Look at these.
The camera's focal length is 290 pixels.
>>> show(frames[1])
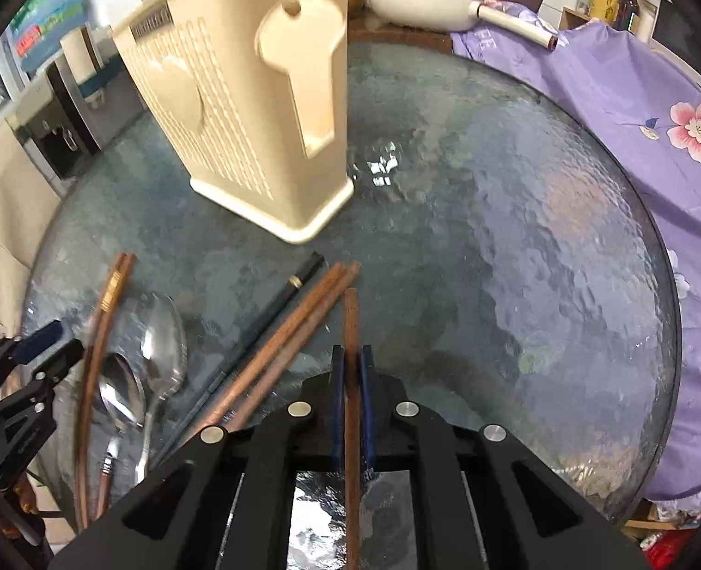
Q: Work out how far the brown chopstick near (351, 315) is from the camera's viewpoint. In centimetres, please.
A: 14.2 cm
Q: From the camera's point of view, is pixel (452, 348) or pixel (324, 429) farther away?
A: pixel (452, 348)
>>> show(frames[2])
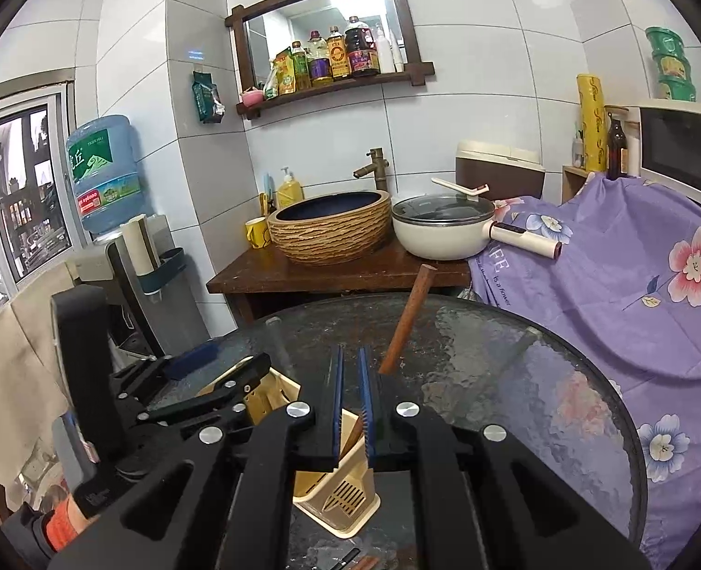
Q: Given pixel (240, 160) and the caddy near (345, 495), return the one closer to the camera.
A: the caddy near (345, 495)
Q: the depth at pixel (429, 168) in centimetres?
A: 97.2 cm
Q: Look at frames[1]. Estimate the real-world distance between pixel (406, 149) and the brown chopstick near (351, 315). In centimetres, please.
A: 15.4 cm
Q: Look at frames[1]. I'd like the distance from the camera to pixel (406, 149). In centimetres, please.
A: 21.5 cm
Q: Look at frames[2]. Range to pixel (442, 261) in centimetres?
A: 70.5 cm
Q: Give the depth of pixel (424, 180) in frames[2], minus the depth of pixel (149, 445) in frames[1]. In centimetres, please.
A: 88.1 cm
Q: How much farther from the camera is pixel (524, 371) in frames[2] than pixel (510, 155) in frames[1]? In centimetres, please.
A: 13.9 cm
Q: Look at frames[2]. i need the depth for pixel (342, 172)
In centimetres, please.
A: 105.2 cm
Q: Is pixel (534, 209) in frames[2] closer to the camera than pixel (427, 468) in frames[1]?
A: no
